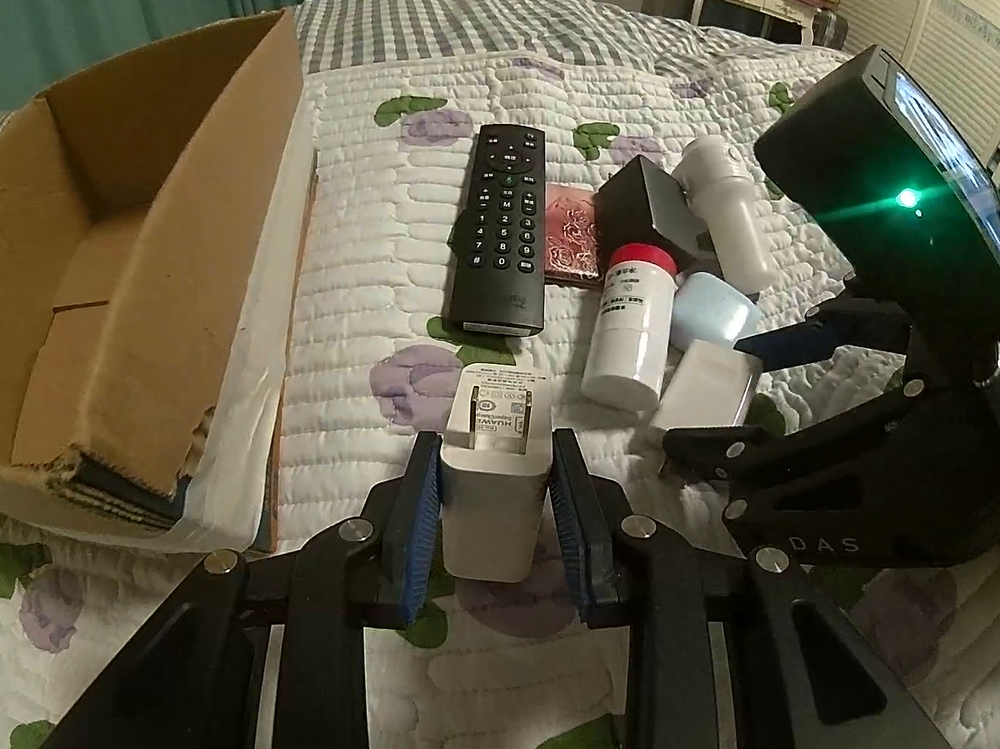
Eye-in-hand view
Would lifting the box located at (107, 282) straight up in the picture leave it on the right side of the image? no
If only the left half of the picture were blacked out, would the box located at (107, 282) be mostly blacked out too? yes
